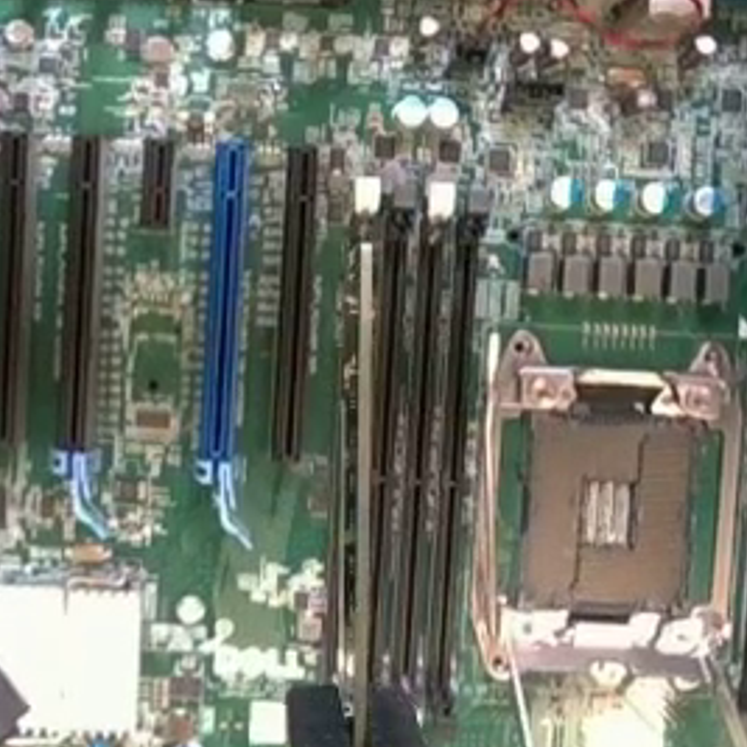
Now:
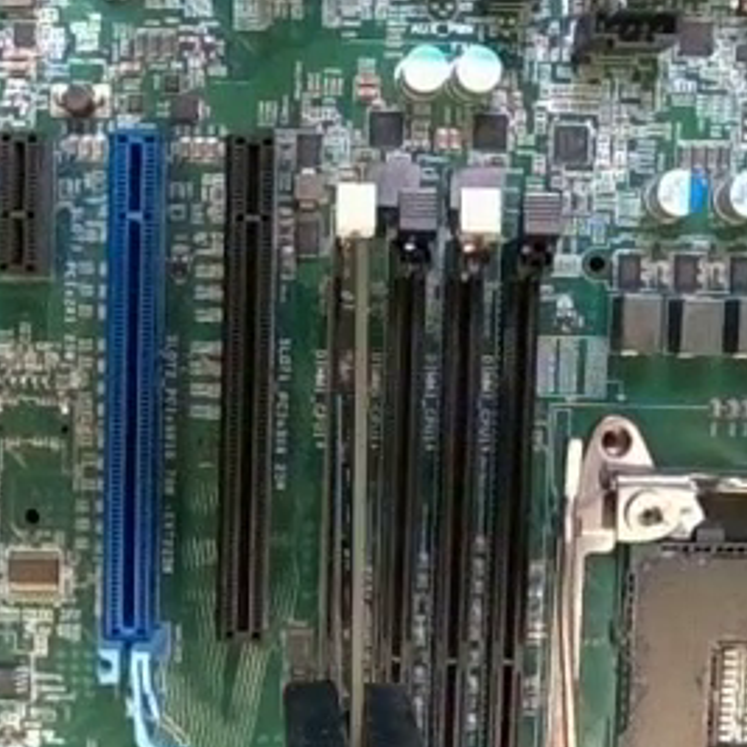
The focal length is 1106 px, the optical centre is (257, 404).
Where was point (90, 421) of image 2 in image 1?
[194, 324]
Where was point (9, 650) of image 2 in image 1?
[135, 471]
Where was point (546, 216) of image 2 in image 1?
[483, 202]
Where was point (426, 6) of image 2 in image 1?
[412, 73]
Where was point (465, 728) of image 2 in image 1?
[425, 529]
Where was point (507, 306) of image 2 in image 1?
[457, 259]
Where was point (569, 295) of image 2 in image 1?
[496, 254]
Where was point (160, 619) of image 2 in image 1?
[235, 451]
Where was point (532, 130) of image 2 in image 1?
[476, 151]
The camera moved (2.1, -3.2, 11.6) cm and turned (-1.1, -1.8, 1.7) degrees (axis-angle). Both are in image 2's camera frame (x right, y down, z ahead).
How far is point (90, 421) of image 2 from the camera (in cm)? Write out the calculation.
In image 1: (194, 324)
Lens distortion: small
Corrected for the turn = (194, 324) rotated by (1.1, 1.8, -1.7) degrees = (226, 304)
Parallax in x = 226 - 90 = 136 px
Pixels from centre = 226 - 257 = -31 px
Depth = (focal length * move right - pixels from centre * move ahead) / parallax = (1106 * 2.1 - (-31) * 11.6) / 136 = (2322.6 - (-359.6)) / 136 = 2682.2 / 136 = 19.7 cm
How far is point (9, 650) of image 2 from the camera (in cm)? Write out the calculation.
In image 1: (135, 471)
Lens distortion: small
Corrected for the turn = (135, 471) rotated by (1.1, 1.8, -1.7) degrees = (172, 453)
Parallax in y = 453 - 650 = -197 px
Pixels from centre = 453 - 404 = 49 px
Depth = (focal length * move down - pixels from centre * move ahead) / parallax = (1106 * (-3.2) - 49 * 11.6) / (-197) = (-3539.2 - 568.4) / (-197) = -4107.6 / (-197) = 20.9 cm
